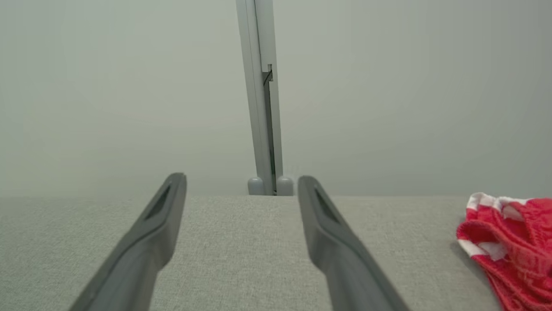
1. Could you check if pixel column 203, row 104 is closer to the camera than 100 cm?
yes
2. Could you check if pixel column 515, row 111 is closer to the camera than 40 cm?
no
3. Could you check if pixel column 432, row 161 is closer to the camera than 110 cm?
yes
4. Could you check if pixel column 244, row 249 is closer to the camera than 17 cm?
no
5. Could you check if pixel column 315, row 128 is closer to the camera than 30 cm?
no
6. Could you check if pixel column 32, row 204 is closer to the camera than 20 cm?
no
